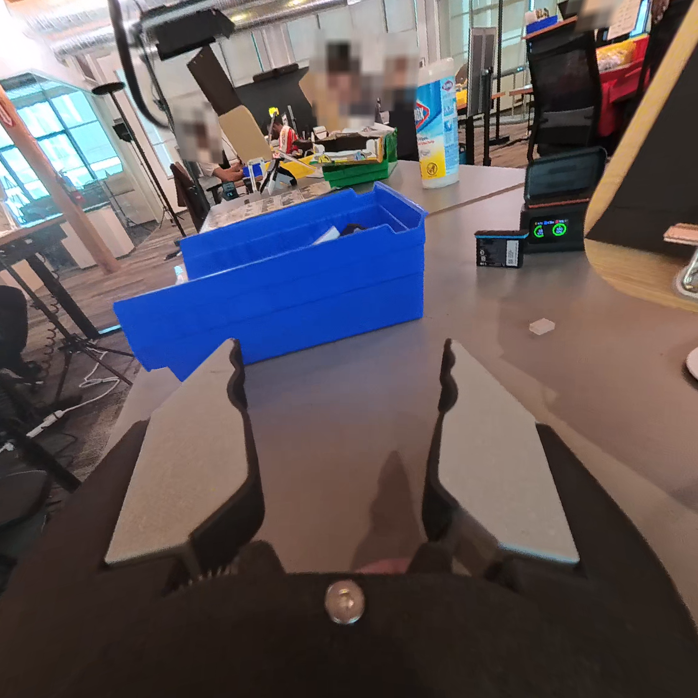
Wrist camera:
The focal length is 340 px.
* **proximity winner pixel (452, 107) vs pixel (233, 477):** Pixel (233, 477)
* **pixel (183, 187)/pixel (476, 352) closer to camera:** Pixel (476, 352)
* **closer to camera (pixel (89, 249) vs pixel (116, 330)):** Pixel (116, 330)
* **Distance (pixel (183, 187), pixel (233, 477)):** 4278 mm
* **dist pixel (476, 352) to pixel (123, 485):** 267 mm
